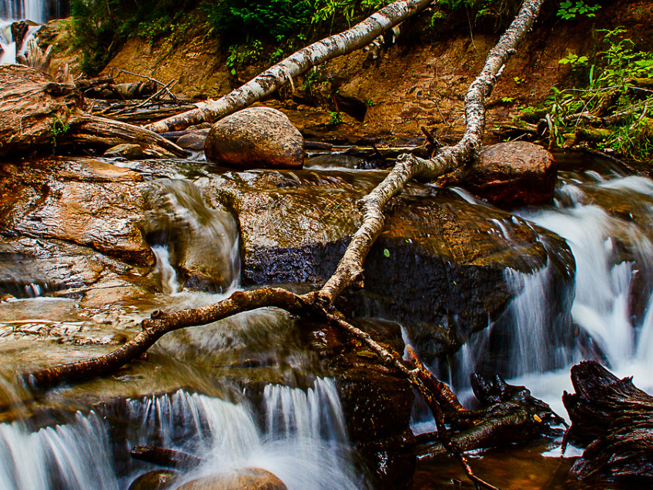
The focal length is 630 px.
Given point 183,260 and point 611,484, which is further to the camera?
point 183,260

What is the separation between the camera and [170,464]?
11.3ft

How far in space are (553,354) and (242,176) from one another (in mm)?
3074

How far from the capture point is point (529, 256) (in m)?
5.23

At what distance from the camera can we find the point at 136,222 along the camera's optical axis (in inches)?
206

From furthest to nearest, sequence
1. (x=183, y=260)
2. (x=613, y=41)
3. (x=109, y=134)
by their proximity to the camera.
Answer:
1. (x=613, y=41)
2. (x=109, y=134)
3. (x=183, y=260)

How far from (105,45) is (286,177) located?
940cm

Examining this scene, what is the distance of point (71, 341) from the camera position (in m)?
3.75

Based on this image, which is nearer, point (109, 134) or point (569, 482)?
point (569, 482)

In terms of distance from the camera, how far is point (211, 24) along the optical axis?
1144cm

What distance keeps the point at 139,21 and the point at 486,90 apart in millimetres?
8747

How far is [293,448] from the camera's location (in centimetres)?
376

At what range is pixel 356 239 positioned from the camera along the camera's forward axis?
4.54 m

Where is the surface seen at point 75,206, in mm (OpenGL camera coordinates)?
(-2082, 335, -5223)

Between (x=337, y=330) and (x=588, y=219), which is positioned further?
(x=588, y=219)

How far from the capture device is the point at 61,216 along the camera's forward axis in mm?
5086

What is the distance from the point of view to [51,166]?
5.73m

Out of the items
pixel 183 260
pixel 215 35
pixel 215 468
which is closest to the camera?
pixel 215 468

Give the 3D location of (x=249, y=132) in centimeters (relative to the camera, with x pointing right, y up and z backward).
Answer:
(-76, 113, -621)

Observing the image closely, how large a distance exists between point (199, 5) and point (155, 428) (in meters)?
10.3

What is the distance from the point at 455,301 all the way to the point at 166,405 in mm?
2405

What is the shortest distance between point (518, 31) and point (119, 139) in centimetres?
516

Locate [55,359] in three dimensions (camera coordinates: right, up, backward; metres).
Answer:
(-1.47, -0.61, -3.49)
